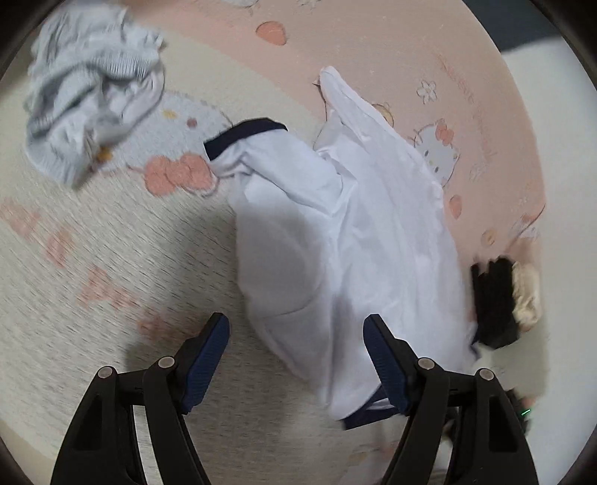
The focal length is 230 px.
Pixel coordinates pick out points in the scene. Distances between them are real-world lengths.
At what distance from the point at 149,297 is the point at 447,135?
0.616m

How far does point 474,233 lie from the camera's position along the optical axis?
0.577 metres

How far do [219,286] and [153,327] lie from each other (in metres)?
0.039

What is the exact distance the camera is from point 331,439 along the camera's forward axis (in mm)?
113

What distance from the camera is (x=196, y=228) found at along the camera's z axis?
4.29 inches

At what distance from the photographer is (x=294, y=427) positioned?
0.340ft

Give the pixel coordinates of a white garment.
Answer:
(335, 238)

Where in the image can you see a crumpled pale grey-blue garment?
(90, 93)

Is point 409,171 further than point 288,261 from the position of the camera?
Yes

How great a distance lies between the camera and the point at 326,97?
0.862 ft

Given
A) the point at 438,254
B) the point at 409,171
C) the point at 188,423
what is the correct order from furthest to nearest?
the point at 409,171
the point at 438,254
the point at 188,423

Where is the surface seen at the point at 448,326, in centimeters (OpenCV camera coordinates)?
(20.2, 9.6, 24.4)

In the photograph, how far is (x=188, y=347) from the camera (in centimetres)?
7.3

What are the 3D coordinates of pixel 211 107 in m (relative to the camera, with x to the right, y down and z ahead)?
(-0.065, -0.113, 0.143)

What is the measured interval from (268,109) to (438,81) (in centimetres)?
42.5

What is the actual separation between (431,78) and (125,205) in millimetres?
554

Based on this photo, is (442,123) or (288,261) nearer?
(288,261)

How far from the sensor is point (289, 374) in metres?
0.116

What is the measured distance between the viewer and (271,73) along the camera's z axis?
220 mm
